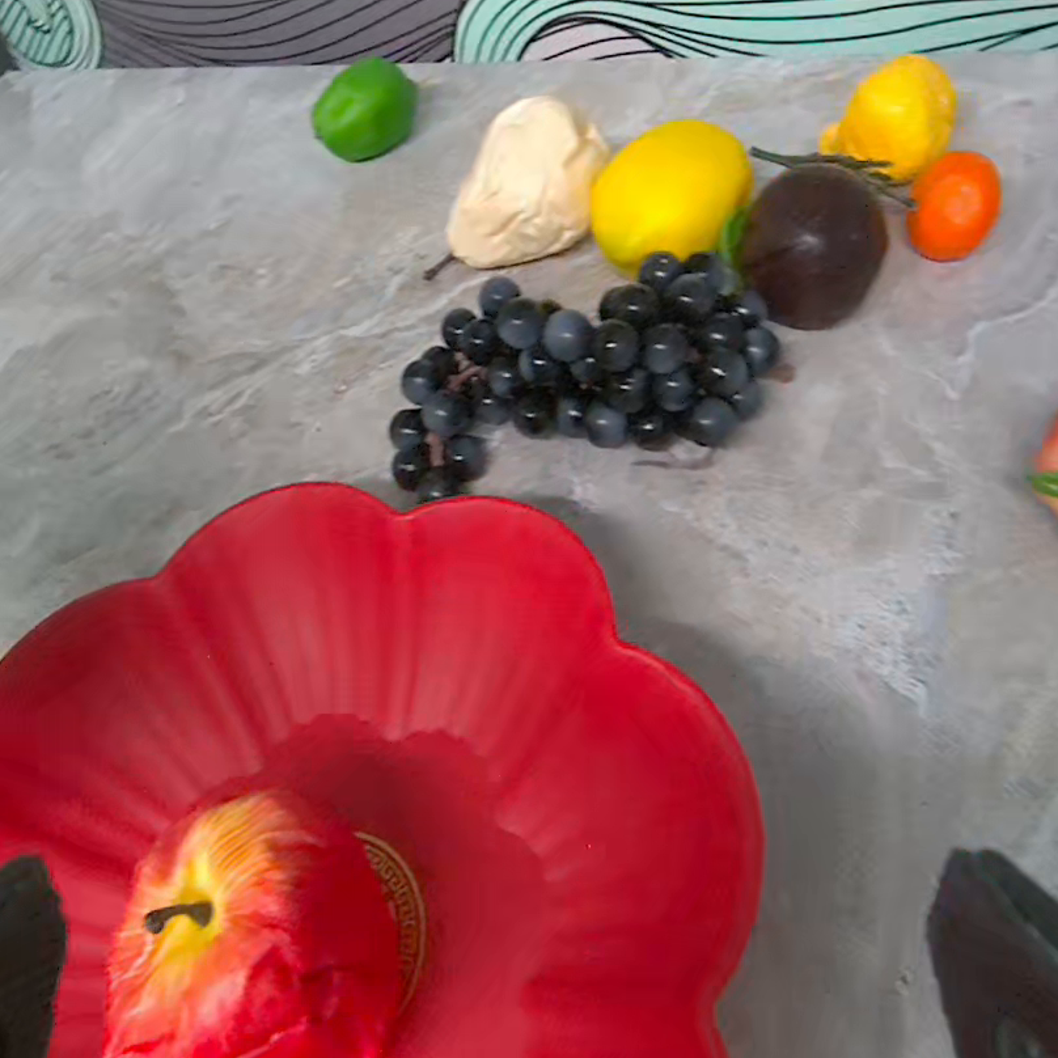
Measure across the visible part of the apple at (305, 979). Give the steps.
Physical size ≈ 7.7 cm
Edge pixels: (122, 921), (409, 1013)
Size in pixels = sqrt((409 - 122)^2 + (1013 - 921)^2) = 301 px
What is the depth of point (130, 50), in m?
0.756
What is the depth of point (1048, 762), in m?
0.263
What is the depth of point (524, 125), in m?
0.432
